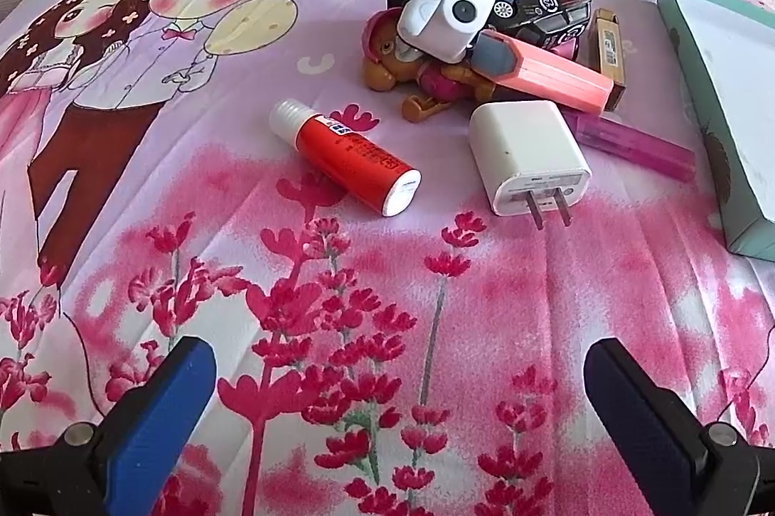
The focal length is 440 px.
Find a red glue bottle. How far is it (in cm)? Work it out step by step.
Pixel: (348, 158)
Edge pixels: (327, 176), (357, 132)
Apparent size = sqrt((357 - 327)^2 + (176 - 132)^2) = 53 px
True size ≈ 2.1 cm
Distance = focal length * true size / apparent size = 440 * 2.1 / 53 = 17.4 cm
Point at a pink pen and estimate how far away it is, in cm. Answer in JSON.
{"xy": [633, 148], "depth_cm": 18.6}
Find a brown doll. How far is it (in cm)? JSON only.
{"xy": [399, 67], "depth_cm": 20.3}
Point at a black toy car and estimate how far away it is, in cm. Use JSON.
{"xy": [541, 6], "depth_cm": 19.8}
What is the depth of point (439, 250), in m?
0.163
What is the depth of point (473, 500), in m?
0.110
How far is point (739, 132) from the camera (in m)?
0.202
